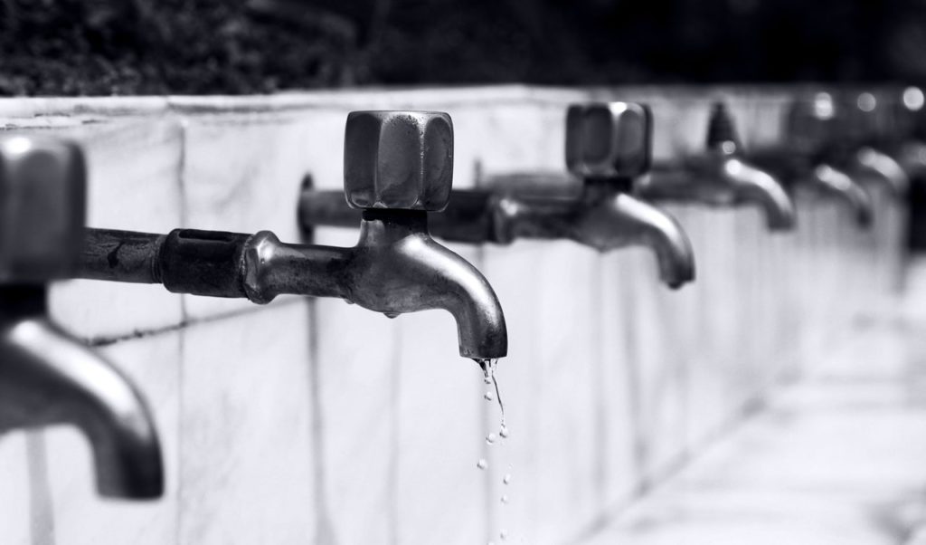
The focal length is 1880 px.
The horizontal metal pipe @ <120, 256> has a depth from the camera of 70.5 cm.
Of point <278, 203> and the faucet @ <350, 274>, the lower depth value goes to the faucet @ <350, 274>.
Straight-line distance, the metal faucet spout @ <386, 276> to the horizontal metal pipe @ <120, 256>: 10.2 cm.
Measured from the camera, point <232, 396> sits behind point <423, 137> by 11.8 cm.
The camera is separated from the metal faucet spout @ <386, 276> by 72.7 cm.
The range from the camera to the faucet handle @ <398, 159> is 73.6 cm.
